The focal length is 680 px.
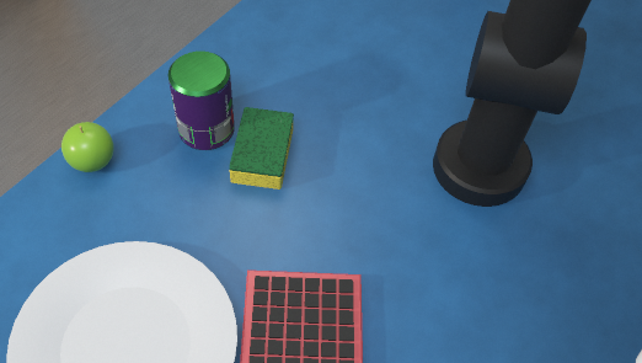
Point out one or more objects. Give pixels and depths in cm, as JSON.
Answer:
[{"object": "can", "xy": [202, 100], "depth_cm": 80.4}, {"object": "sponge", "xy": [261, 148], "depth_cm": 85.0}, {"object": "plate", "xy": [122, 348], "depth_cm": 71.9}]

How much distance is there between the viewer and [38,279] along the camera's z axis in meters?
0.77

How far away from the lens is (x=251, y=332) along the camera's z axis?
72.5cm

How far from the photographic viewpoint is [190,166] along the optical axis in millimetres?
869

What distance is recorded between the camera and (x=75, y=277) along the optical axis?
0.75m

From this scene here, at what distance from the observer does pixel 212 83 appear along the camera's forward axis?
0.81 metres

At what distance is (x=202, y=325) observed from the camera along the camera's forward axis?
2.411 ft

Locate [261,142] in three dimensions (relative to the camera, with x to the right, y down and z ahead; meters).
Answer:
(-0.076, -0.049, 0.856)

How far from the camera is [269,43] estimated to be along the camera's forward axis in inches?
39.54

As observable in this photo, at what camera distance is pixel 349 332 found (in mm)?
732

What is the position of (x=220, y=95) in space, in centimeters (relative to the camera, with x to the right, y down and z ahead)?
(-12.0, -10.2, 81.4)
